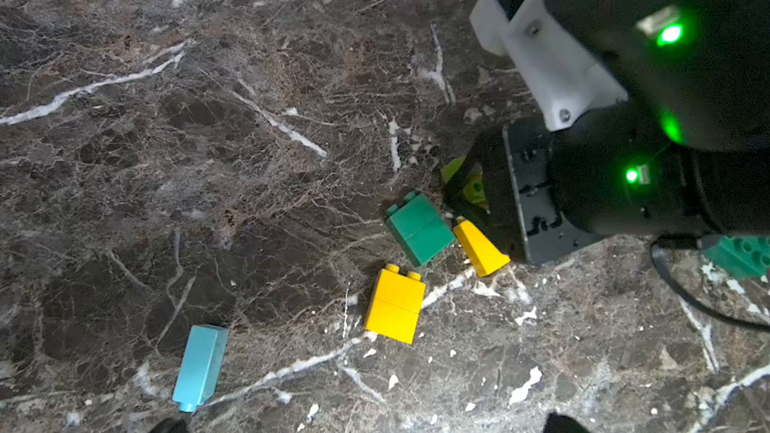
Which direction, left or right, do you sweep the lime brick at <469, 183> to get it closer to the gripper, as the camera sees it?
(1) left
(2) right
(1)
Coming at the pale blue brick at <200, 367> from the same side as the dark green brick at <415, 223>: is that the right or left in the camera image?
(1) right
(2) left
(1)
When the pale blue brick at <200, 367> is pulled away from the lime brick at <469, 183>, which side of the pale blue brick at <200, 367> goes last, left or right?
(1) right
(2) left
(1)
